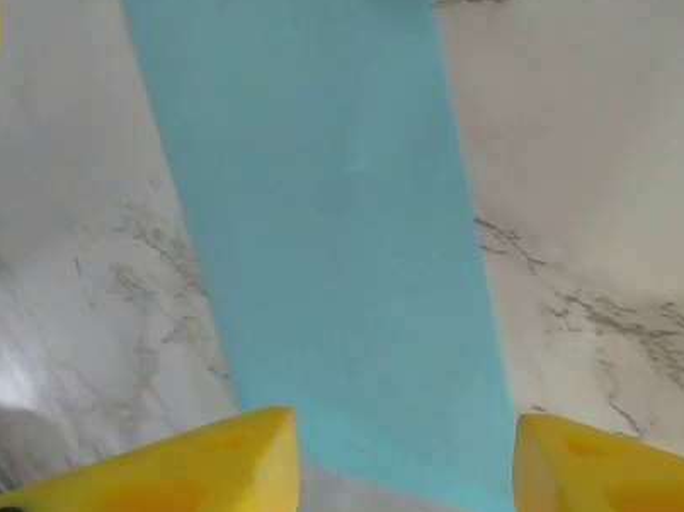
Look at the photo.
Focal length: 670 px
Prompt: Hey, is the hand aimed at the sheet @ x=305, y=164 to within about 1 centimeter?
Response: No.

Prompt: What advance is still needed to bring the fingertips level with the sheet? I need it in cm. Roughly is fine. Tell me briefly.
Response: 6 centimeters ahead.

